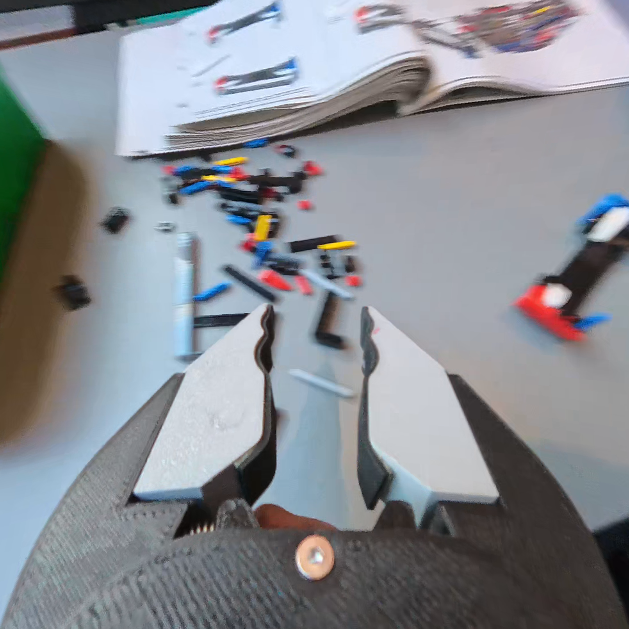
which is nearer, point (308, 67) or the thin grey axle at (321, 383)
Going with the thin grey axle at (321, 383).
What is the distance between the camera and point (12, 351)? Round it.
Somewhere near 21 cm.
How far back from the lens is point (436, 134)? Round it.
It's roughly 30 cm from the lens.
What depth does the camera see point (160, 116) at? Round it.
Looks like 31 cm.
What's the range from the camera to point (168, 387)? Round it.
9 cm, roughly.
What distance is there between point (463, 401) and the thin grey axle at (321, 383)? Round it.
Around 12 cm.
